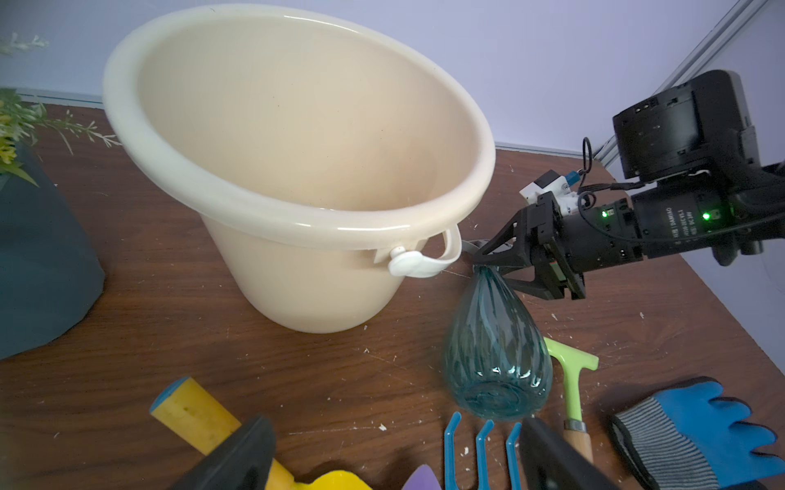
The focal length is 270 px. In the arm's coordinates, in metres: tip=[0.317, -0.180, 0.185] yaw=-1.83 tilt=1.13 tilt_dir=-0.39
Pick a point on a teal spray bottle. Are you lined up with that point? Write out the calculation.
Teal spray bottle: at (497, 352)
Going straight down, the gripper lands at: (338, 459)
Gap right in the picture: about 0.111 m
Gap up in the picture: about 0.065 m
Picture right, in the arm's axes = (cos(yaw), sin(yaw)) = (cos(-1.83), sin(-1.83)) = (-0.256, -0.967)
Picture up, in the arm's axes = (-sin(yaw), cos(yaw)) = (0.967, -0.256)
Move = gap right * picture right + gap up * picture up = 0.111 * (-0.256, -0.967) + 0.065 * (0.967, -0.256) = (0.034, -0.124) m
Target = tip + move = (0.317, -0.180) + (0.034, -0.124) = (0.351, -0.304) m
Distance to move = sqrt(0.034^2 + (-0.124)^2) = 0.129 m
Lined up (within 0.02 m)? 0.129 >= 0.02, so no
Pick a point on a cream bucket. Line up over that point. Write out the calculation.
Cream bucket: at (323, 288)
Going straight down, the gripper lands at: (338, 459)
Gap right in the picture: about -0.032 m
Gap up in the picture: about 0.078 m
Picture right, in the arm's axes = (cos(yaw), sin(yaw)) = (cos(-1.83), sin(-1.83)) = (-0.256, -0.967)
Picture up, in the arm's axes = (-sin(yaw), cos(yaw)) = (0.967, -0.256)
Move = gap right * picture right + gap up * picture up = -0.032 * (-0.256, -0.967) + 0.078 * (0.967, -0.256) = (0.084, 0.011) m
Target = tip + move = (0.317, -0.180) + (0.084, 0.011) = (0.401, -0.169) m
Distance to move = sqrt(0.084^2 + 0.011^2) = 0.085 m
Lined up to begin with (within 0.02 m)? 0.085 >= 0.02, so no
